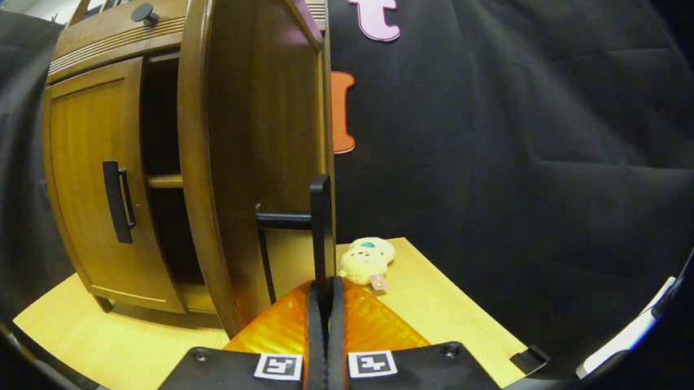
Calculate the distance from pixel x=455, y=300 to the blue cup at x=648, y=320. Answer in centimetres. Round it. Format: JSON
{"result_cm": null}
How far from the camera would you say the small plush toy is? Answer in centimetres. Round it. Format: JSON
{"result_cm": 73}
